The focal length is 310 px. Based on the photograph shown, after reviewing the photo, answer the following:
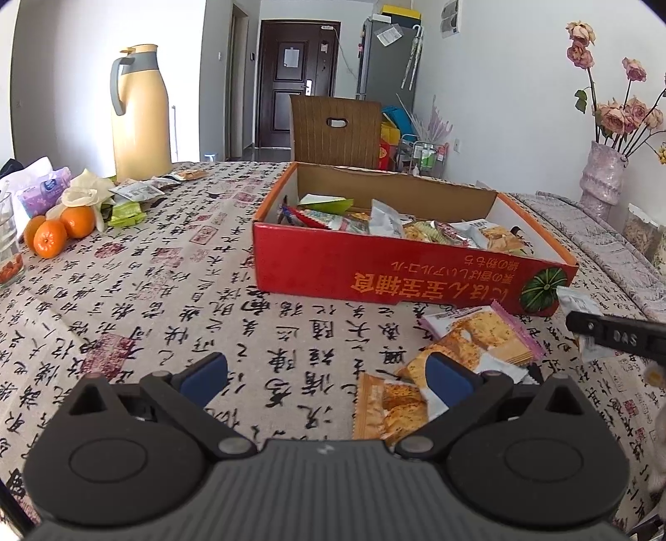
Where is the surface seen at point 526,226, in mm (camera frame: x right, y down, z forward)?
(269, -70, 354)

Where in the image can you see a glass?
(8,237)

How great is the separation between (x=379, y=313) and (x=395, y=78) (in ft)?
10.270

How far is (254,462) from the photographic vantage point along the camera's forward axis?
0.052 metres

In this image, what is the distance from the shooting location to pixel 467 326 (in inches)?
8.49

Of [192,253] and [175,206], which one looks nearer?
[192,253]

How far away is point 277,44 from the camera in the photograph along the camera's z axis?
3674 millimetres

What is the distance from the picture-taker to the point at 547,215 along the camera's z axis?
601 mm

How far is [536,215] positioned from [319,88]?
4.478 meters

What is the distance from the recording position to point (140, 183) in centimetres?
44.5

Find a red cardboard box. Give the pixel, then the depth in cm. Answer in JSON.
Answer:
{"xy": [375, 271], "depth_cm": 26.6}

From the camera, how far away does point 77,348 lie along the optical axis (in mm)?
195

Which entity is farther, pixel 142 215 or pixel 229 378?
pixel 142 215

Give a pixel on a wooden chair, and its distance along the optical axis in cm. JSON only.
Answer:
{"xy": [337, 125], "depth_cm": 118.7}

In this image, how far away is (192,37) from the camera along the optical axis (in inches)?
74.85

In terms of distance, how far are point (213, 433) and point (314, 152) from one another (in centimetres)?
125.1

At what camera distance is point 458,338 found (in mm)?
196

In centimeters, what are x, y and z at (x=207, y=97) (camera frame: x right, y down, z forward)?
(-114.6, -173.5, 245.3)

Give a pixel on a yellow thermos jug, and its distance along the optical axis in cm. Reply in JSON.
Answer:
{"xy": [140, 112], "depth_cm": 49.4}

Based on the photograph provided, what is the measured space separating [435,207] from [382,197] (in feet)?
0.281
